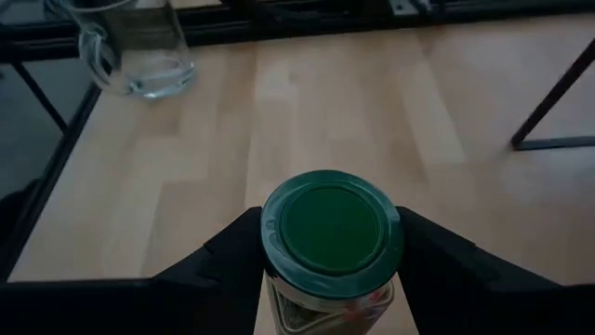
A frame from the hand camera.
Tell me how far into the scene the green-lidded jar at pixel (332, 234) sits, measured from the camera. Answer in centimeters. Roughly 9.1 centimeters from the viewpoint.
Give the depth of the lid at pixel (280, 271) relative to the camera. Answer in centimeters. About 8.5 centimeters.
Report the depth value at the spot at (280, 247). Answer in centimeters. Somewhere near 8.8 centimeters.
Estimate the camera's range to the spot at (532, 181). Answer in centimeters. 27.2 centimeters, roughly.
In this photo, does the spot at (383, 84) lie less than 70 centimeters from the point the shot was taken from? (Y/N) Y
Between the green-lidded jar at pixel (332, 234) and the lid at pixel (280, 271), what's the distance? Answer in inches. Estimated: 0.7 inches.
